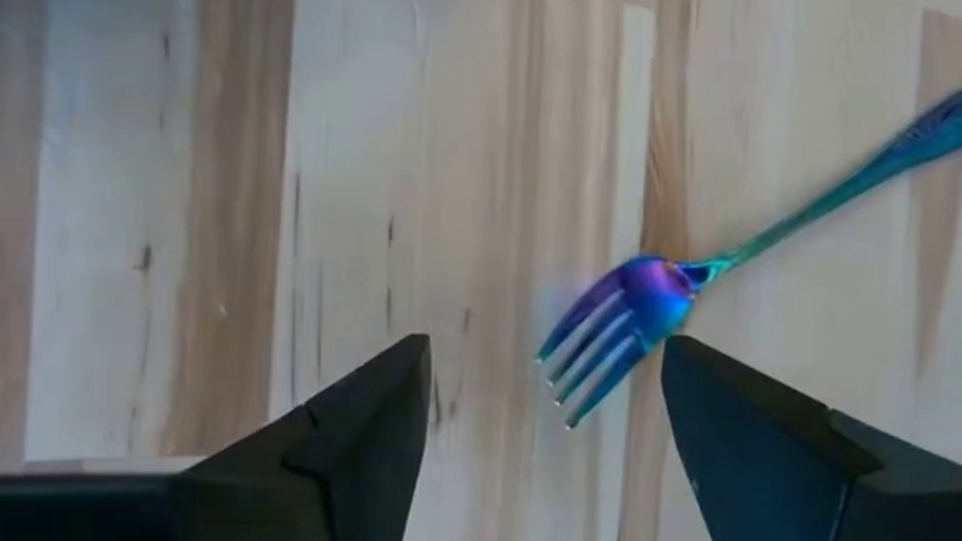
Operator: Fingertips: closer than 340 mm to the teal handle? Reply YES or NO.
Robot: YES
Operator: Relative to the gripper, how far over to the left or right is the fork in mm?
Robot: 21 right
Operator: What is the remaining forward travel for the fingers to reach the fork in mm? Number only.
Robot: 34
